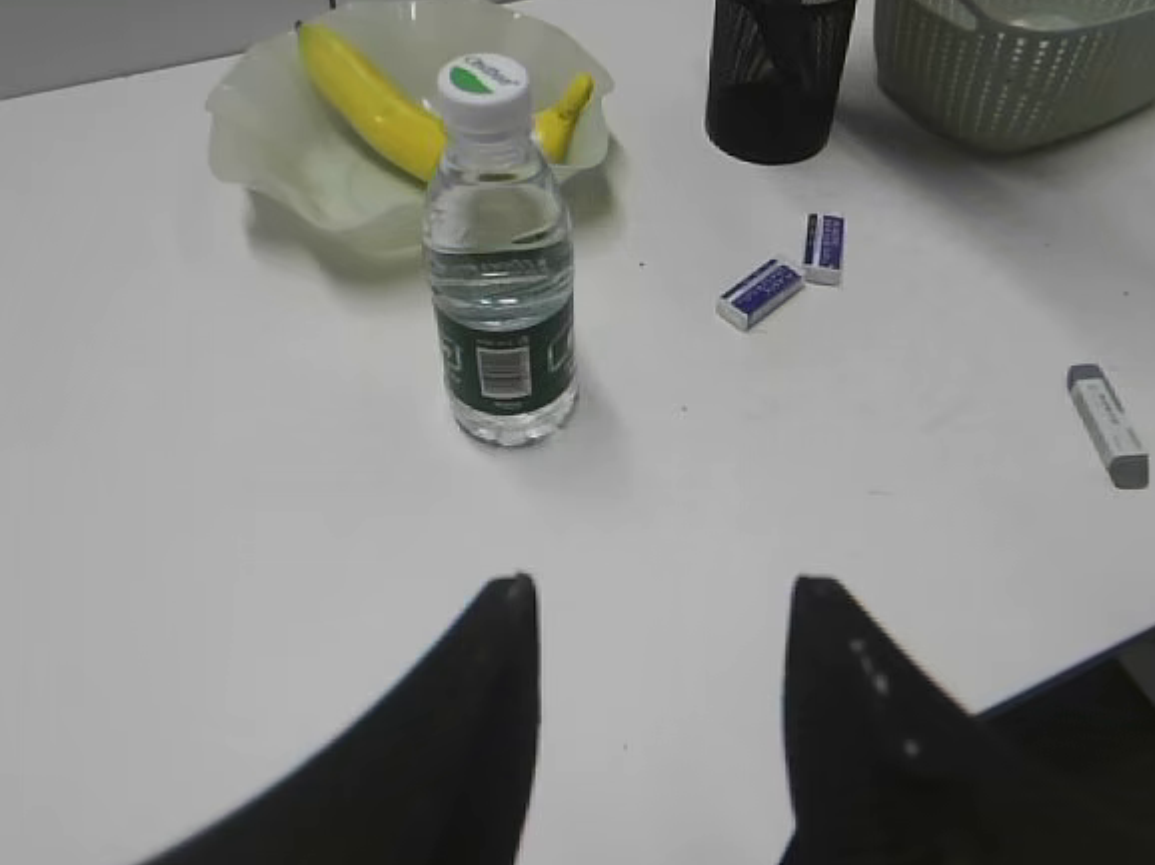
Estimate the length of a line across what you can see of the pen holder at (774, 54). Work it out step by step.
Real span ≈ 7.5 cm
Edge pixels: (711, 45), (845, 57)
Apparent span = √((845 - 711)² + (57 - 45)²) = 135 px
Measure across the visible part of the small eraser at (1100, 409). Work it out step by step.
Real span ≈ 6.7 cm
Edge pixels: (1079, 366), (1140, 488)
Apparent span = √((1140 - 1079)² + (488 - 366)²) = 136 px
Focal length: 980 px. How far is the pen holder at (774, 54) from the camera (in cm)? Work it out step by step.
Depth = focal length · real span / apparent span = 980 · 7.5 / 135 = 54.4 cm
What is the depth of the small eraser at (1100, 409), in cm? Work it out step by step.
Depth = focal length · real span / apparent span = 980 · 6.7 / 136 = 48.3 cm
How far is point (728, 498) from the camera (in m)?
0.424
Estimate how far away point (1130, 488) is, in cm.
43.5
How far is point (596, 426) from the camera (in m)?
0.449
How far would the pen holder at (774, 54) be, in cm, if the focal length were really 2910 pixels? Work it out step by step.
Depth = focal length · real span / apparent span = 2910 · 7.5 / 135 = 161.7 cm
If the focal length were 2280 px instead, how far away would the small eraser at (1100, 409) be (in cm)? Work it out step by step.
Depth = focal length · real span / apparent span = 2280 · 6.7 / 136 = 112.3 cm
